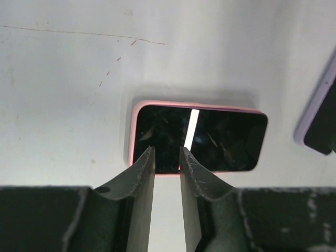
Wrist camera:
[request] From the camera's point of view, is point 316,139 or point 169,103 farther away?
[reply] Point 316,139.
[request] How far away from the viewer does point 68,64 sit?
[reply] 6.6 inches.
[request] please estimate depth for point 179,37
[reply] 7.5 inches.
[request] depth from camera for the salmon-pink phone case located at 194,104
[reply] 8.0 inches.
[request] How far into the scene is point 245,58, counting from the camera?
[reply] 8.6 inches.
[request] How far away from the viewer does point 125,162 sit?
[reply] 8.0 inches.
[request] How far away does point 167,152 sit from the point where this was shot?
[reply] 7.9 inches.
